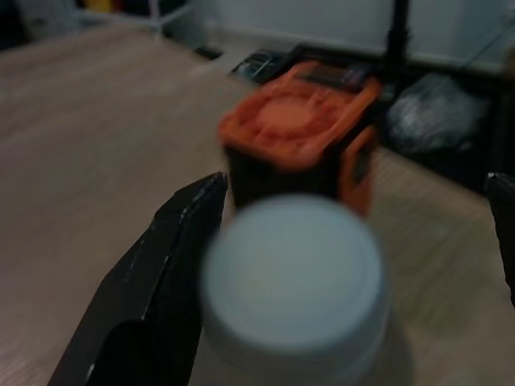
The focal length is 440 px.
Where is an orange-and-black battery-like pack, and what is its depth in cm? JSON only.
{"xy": [299, 135], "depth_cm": 20.2}
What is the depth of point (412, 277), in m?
0.227
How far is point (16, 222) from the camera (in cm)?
26.5
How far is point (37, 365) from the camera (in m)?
0.190
